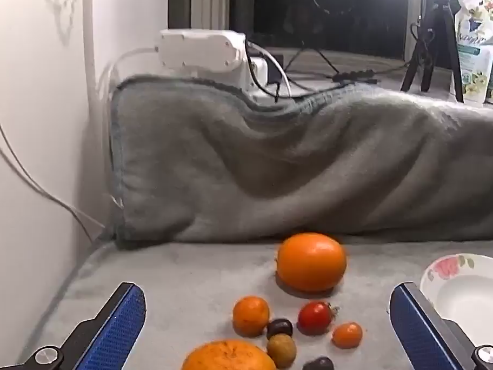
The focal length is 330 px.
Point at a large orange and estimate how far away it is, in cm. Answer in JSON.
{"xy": [311, 261], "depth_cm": 33.7}
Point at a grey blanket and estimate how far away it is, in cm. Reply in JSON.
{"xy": [206, 163], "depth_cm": 41.4}
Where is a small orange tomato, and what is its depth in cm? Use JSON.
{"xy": [347, 334], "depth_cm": 28.6}
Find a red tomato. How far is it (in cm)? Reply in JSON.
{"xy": [317, 314], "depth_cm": 30.1}
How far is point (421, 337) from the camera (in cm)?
8.4
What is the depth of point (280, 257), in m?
0.350
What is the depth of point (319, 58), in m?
1.085
